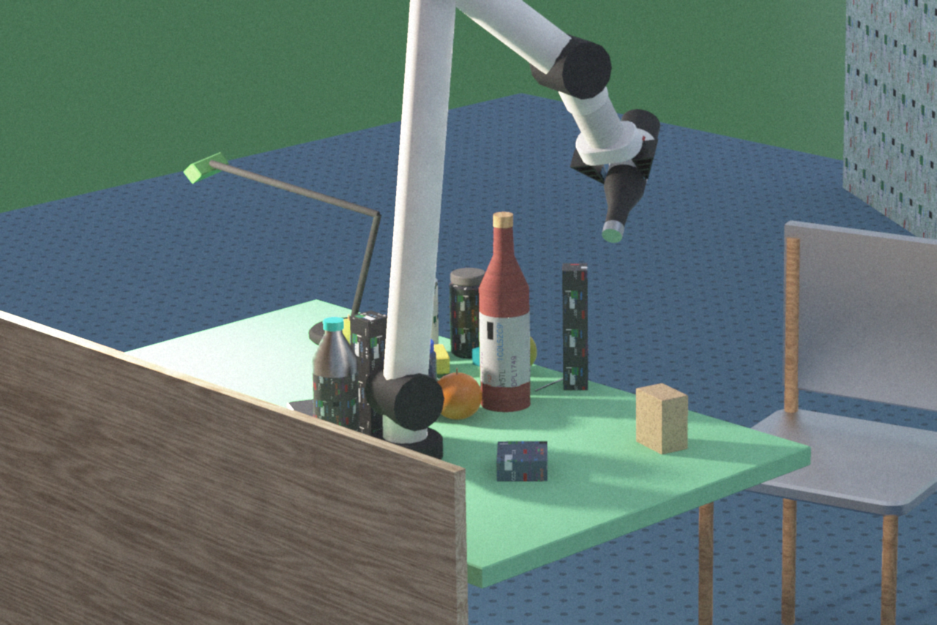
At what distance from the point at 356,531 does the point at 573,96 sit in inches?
27.72

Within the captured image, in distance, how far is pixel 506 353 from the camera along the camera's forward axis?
15.025 ft

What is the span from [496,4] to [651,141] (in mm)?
349

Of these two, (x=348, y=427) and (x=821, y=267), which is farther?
(x=821, y=267)

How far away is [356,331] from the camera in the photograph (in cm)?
446.2

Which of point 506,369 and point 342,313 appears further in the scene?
point 342,313

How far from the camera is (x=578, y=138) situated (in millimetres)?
4444

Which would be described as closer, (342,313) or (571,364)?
(571,364)

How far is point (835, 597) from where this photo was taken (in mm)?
6351

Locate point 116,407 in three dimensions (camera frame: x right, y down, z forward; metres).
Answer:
(-0.514, 0.139, 4.430)

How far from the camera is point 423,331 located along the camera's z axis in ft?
14.227

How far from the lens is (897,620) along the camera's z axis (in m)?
6.224

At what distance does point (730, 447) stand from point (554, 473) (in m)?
0.279

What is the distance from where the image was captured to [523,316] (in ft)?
15.010

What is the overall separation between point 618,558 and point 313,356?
2.271 metres

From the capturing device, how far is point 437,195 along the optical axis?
429.6cm

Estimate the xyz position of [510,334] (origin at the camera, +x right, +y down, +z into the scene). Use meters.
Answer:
(0.064, 0.034, 4.572)
